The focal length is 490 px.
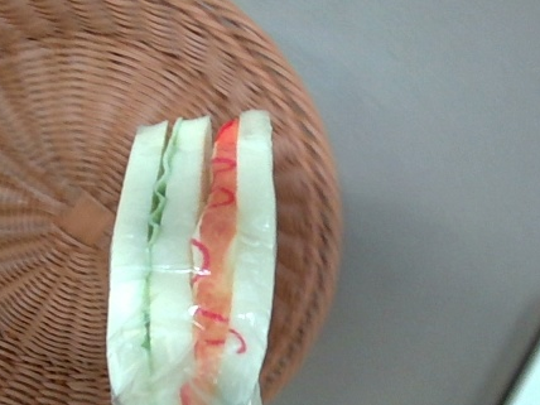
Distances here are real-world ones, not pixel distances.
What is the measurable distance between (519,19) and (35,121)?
0.940 ft

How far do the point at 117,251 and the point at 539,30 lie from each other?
0.275 m

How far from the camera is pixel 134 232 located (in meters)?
0.140

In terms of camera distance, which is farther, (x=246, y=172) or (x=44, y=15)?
(x=44, y=15)

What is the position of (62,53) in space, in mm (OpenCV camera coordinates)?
(-121, -87, 282)

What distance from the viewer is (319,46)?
0.296 meters

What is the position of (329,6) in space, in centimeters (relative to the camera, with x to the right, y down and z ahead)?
(3.3, -11.1, 29.2)

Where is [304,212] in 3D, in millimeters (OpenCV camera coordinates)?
(17, 6, 259)

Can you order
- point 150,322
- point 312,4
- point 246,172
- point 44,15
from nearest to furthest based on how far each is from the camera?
1. point 150,322
2. point 246,172
3. point 44,15
4. point 312,4

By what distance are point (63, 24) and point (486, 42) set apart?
0.240m

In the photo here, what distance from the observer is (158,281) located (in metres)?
0.131

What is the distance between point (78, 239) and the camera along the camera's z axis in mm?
303

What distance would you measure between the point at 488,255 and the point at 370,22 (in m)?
0.161

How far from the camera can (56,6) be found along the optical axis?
259 mm

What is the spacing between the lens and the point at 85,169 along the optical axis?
0.971ft

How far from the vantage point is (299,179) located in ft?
0.841

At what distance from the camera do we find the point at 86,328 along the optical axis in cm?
31.1

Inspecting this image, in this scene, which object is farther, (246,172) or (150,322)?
(246,172)

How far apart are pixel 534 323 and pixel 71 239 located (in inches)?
12.03

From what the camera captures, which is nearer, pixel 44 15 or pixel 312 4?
pixel 44 15

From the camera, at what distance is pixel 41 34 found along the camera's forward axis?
27.6 cm

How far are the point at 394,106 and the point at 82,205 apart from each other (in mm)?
200

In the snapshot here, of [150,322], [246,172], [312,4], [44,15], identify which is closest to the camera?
[150,322]
